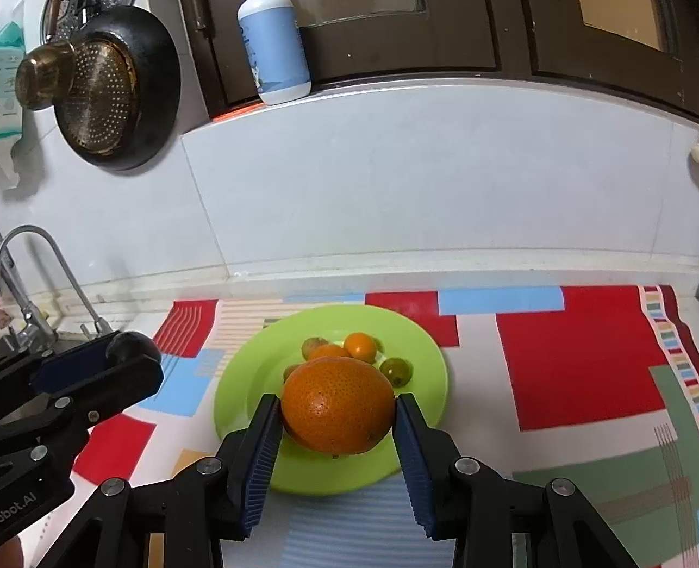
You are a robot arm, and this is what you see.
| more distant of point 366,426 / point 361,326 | point 361,326 |
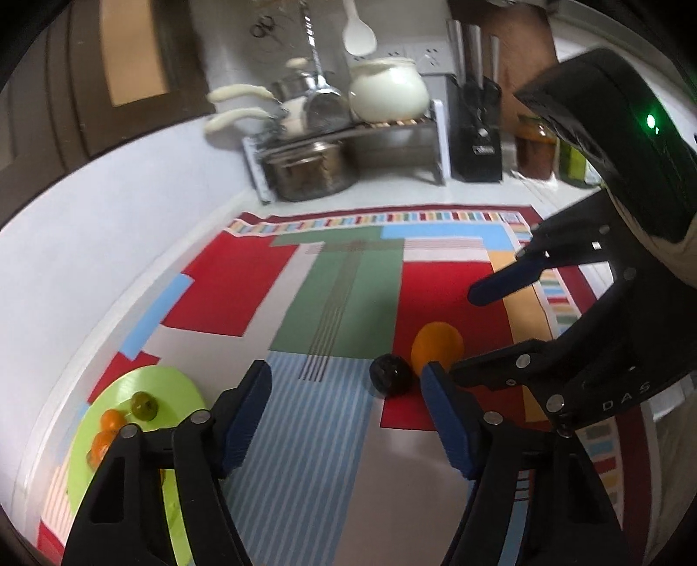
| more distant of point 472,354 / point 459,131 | point 459,131 |
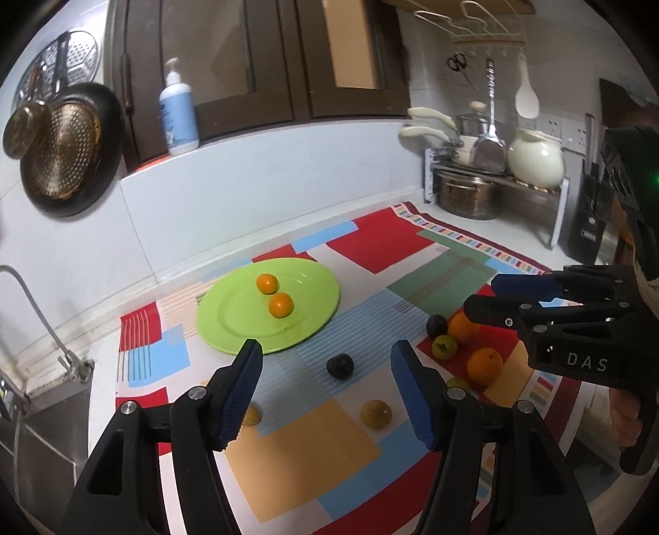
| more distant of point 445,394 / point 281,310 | point 281,310 |
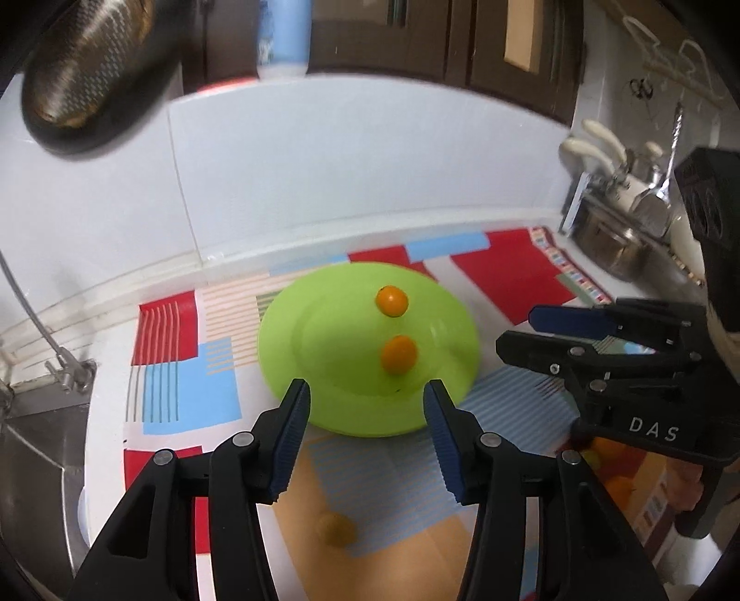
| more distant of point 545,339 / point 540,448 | point 540,448 |
